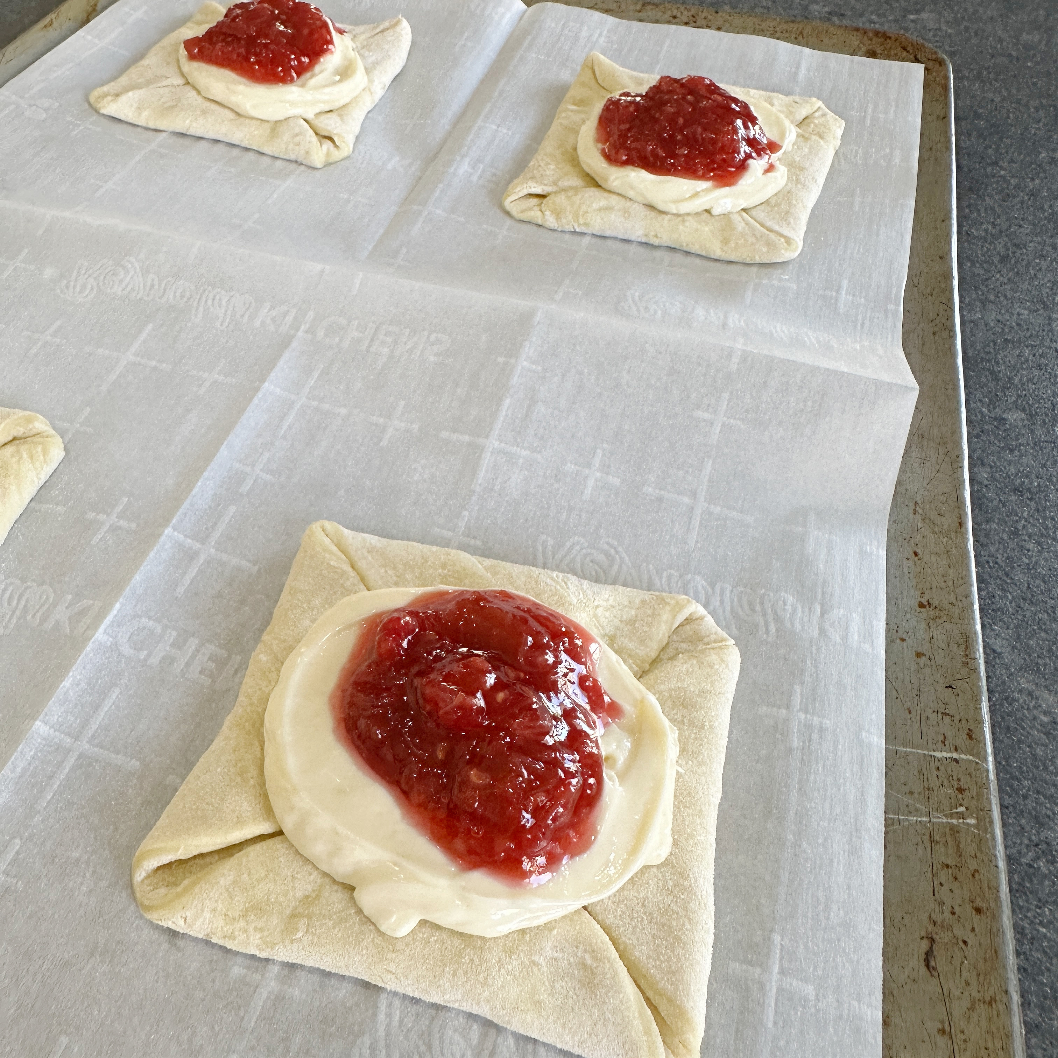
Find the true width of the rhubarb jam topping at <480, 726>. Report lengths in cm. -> Maybe 5.0 cm.
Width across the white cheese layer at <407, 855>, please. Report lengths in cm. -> Approximately 6.9 cm.
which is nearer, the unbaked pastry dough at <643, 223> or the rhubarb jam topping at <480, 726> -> The rhubarb jam topping is in front.
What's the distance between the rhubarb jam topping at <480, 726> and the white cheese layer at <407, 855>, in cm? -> That's roughly 2.9 cm.
